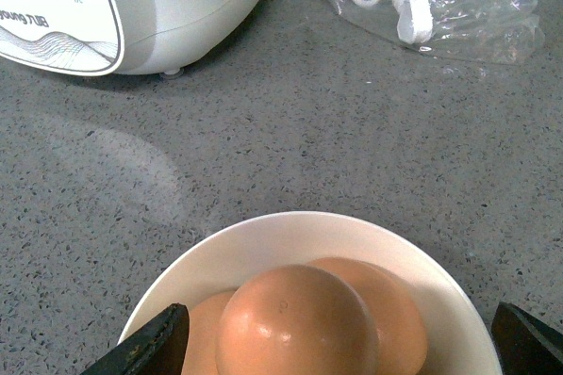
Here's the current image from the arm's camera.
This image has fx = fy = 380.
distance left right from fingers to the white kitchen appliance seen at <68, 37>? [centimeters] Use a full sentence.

The TCP must translate sideways to align with the white kitchen appliance seen at <68, 37>, by 15.2 cm left.

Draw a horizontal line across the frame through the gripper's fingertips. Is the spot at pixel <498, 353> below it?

Yes.

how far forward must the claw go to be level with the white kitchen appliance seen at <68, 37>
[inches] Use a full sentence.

Along where the gripper points, the separation between its tips and the white kitchen appliance seen at <68, 37> is 7.1 in.

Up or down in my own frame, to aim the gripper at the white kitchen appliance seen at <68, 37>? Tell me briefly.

The gripper should go up.

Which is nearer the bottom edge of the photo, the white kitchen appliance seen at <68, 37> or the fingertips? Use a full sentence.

The fingertips are nearer the bottom of the photo than the white kitchen appliance seen at <68, 37>.

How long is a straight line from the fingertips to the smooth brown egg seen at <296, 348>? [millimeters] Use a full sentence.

The separation between the fingertips and the smooth brown egg seen at <296, 348> measures 20 mm.

